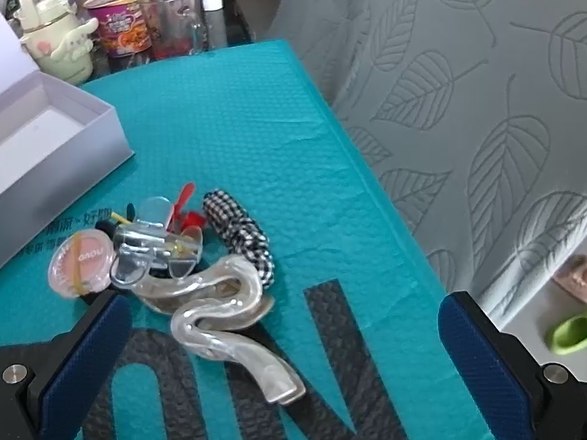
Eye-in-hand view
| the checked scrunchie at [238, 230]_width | 1.0 inches |
